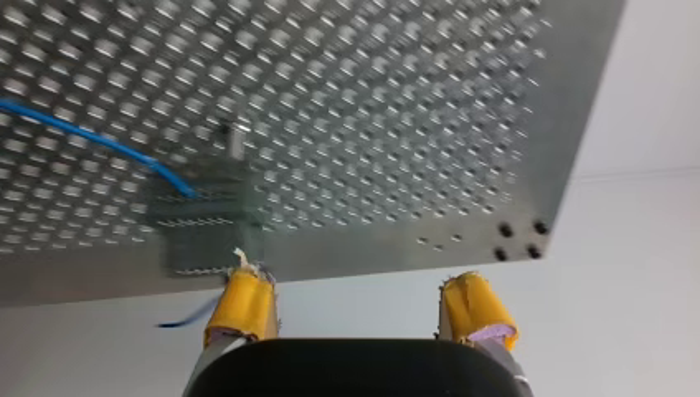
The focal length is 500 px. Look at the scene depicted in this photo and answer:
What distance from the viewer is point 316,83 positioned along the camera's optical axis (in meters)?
0.317

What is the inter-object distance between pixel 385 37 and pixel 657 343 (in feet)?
1.784

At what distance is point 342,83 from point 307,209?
10.9cm

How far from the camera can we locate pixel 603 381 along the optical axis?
0.584 metres

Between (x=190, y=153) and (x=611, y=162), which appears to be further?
(x=611, y=162)

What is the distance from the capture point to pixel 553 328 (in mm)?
612

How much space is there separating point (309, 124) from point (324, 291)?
0.288 meters

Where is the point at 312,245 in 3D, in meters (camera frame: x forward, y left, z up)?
(0.414, 0.033, -0.028)

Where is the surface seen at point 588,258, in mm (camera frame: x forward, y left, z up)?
(668, -316, -62)

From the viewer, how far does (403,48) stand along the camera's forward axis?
0.308 meters

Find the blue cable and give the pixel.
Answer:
(85, 134)

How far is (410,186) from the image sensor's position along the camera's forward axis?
1.262ft

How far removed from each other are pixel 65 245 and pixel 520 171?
1.170 feet

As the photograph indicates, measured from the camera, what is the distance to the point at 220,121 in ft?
1.076

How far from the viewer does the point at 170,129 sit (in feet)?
1.078

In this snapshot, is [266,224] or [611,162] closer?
[266,224]

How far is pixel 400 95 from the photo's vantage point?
1.079ft

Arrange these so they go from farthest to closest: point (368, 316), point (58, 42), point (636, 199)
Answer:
point (636, 199), point (368, 316), point (58, 42)

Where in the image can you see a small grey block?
(198, 209)
